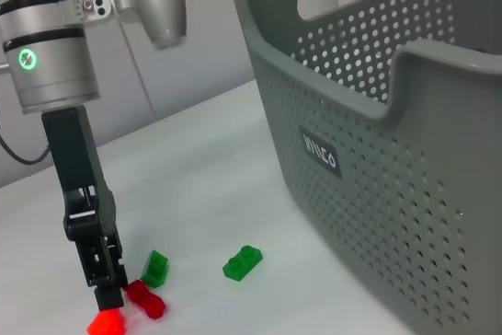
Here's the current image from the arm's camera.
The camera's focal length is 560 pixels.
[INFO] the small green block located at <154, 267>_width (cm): 2.1
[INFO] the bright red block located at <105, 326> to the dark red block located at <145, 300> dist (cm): 3.6
